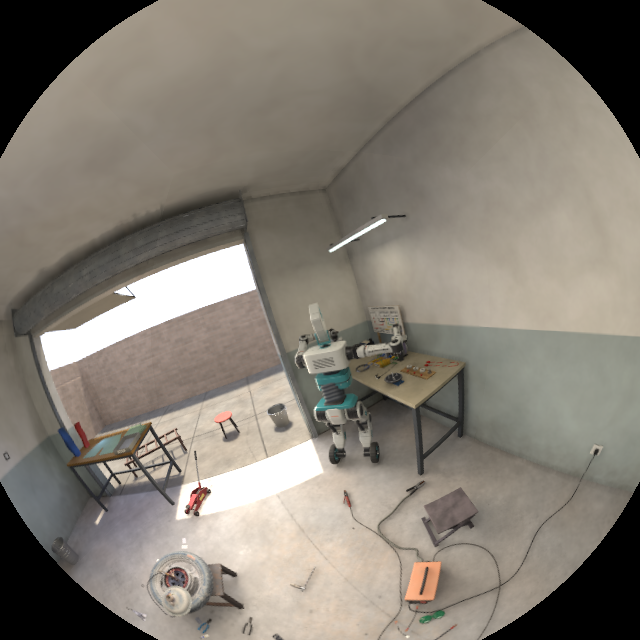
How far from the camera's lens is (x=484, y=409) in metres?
1.281

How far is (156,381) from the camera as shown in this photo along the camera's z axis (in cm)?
440.3

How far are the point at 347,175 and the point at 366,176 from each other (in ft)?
1.002

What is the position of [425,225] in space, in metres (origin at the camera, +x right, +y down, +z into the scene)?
(0.775, -0.694, 1.351)

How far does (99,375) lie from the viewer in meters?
3.641

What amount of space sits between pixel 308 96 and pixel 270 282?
1686 mm

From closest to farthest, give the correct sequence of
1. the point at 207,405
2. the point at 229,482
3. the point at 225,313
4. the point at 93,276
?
the point at 93,276
the point at 229,482
the point at 207,405
the point at 225,313

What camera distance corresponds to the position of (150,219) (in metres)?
1.443

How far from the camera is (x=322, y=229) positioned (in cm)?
230.6

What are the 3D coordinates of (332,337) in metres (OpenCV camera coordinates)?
(0.124, 0.173, 2.128)

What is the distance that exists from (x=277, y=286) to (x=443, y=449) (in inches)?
88.78

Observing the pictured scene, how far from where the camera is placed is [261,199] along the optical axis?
2.030 meters

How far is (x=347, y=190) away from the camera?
1968mm

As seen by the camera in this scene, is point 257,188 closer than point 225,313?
Yes

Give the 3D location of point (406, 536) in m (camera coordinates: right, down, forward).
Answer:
(0.573, 1.434, 0.826)

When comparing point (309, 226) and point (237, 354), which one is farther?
point (237, 354)

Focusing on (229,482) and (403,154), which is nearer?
(403,154)

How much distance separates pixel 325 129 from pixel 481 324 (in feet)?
5.897

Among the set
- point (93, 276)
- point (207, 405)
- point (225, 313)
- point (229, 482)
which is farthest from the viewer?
point (225, 313)

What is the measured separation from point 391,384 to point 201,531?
7.207ft

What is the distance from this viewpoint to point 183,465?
206.9cm

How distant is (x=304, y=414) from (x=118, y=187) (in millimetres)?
2739

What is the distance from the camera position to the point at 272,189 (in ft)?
6.391
